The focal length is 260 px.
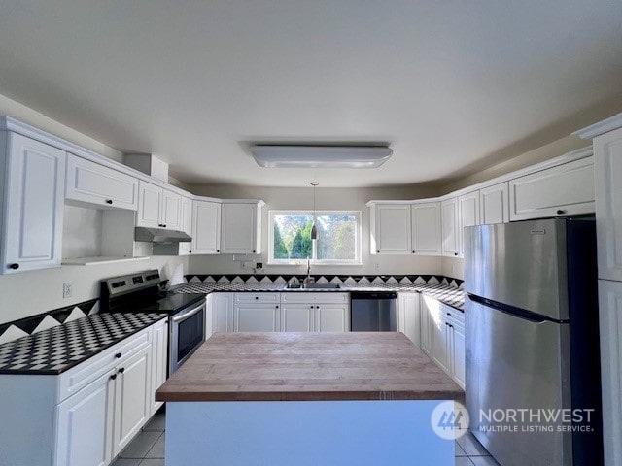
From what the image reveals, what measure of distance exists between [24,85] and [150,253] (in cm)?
158

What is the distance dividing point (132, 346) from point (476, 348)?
260cm

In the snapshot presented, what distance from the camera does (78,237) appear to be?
7.03ft

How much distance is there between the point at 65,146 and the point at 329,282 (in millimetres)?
3390

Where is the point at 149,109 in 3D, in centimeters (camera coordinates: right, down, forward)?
(-111, -85, 180)

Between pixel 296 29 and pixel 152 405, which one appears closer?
pixel 296 29

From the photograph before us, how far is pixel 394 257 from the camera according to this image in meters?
4.26

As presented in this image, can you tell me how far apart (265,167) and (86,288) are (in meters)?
1.93

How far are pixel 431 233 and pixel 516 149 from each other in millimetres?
1533

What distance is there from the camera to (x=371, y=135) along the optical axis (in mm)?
2191

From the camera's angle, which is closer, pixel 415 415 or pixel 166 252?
pixel 415 415

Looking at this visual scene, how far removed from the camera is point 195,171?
10.9 ft

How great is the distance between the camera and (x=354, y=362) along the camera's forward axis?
1.39 meters

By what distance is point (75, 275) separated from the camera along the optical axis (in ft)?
6.87

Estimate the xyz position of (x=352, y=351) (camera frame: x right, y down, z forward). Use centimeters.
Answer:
(24, 69, 152)

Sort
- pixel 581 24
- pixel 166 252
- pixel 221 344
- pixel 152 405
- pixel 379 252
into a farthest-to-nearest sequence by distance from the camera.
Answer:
pixel 379 252
pixel 166 252
pixel 152 405
pixel 221 344
pixel 581 24

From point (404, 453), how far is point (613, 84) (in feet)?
7.45

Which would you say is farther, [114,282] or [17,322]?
[114,282]

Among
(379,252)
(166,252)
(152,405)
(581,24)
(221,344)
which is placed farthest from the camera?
(379,252)

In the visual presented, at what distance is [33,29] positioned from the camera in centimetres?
114

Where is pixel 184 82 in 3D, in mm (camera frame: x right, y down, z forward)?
(-723, -861, 1489)

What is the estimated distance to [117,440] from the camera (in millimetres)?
1738

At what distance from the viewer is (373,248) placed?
4031 mm
